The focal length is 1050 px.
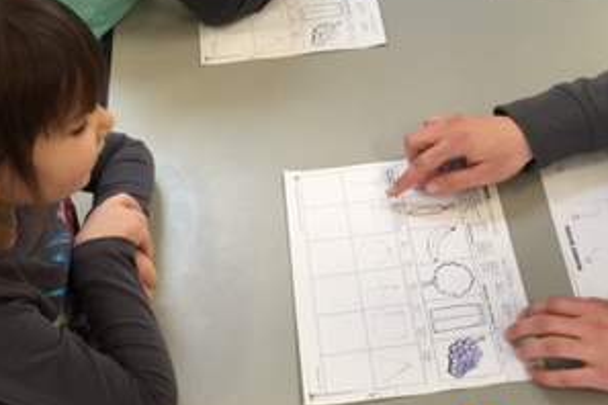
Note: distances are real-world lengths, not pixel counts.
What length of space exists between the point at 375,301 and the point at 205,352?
0.17m

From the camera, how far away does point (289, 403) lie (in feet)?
3.24

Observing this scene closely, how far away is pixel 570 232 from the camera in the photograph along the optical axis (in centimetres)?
110

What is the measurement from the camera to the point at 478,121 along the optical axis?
3.73 ft

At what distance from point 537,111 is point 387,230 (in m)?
0.22

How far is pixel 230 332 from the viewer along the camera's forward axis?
105cm

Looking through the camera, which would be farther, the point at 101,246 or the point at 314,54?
the point at 314,54

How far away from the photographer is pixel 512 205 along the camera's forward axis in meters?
1.13

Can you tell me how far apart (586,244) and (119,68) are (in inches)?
24.4

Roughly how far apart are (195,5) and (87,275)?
432 millimetres

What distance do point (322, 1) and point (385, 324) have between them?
0.53m

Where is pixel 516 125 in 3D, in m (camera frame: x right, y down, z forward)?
(0.24, -0.08, 1.14)

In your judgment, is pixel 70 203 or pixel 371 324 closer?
pixel 371 324

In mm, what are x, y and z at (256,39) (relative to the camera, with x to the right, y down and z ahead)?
(-61, -210, 1350)

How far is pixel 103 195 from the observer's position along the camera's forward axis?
1.15 metres

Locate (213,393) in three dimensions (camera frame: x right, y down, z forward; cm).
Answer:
(-8, 18, 100)

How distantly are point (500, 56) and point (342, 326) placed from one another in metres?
0.44

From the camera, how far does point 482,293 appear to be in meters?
1.05

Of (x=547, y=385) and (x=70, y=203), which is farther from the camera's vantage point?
(x=70, y=203)

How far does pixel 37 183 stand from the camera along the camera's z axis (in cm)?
100

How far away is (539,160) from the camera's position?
45.0 inches
